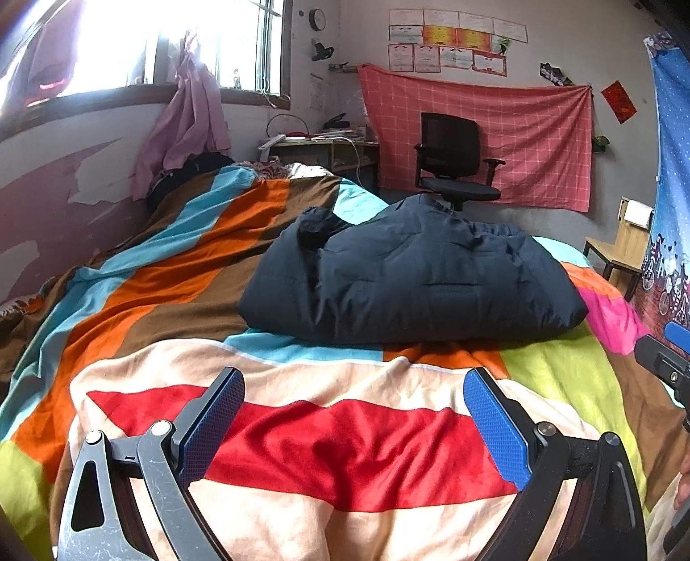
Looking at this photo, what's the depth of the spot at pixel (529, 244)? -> 41.6cm
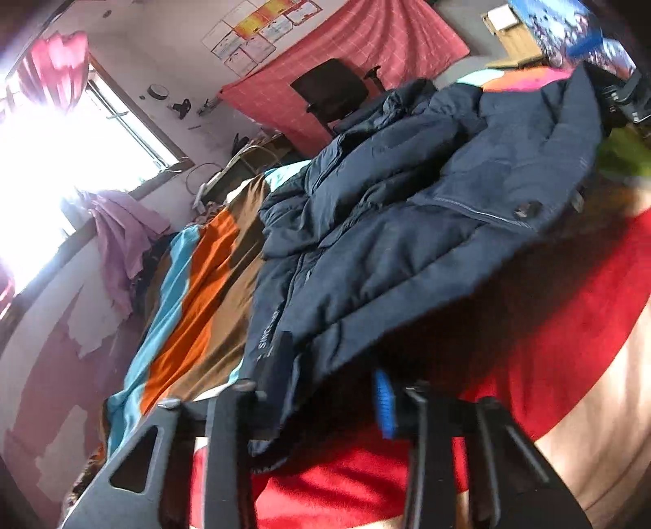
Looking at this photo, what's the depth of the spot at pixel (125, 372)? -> 55.9cm
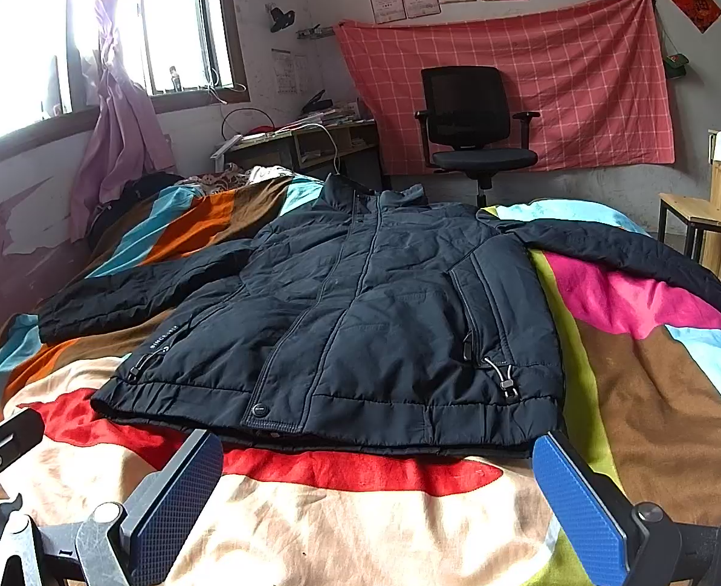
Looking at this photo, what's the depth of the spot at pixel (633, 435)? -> 24.5cm
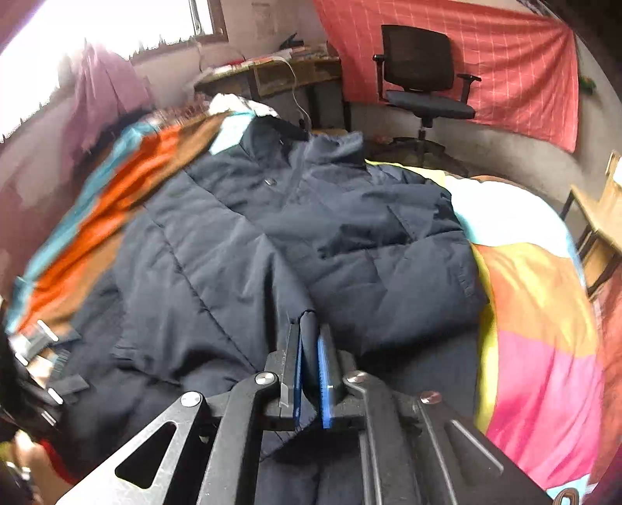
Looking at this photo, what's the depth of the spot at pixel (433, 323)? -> 18.1cm
